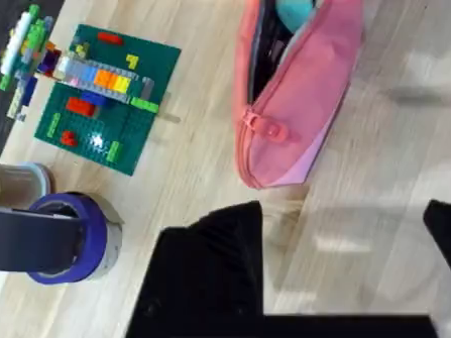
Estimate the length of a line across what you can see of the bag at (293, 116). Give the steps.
Real size ~ 13.8 cm
Edges: (288, 184), (300, 29)
Size in pixels = sqrt((300 - 288)**2 + (184 - 29)**2) = 155 px
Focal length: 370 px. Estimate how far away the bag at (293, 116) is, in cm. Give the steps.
Depth = focal length * real size / size in pixels = 370 * 13.8 / 155 = 32.9 cm
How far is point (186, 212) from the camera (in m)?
0.404
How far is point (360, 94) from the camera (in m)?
0.369
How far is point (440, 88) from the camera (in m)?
0.349
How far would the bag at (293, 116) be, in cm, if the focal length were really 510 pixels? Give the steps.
Depth = focal length * real size / size in pixels = 510 * 13.8 / 155 = 45.4 cm
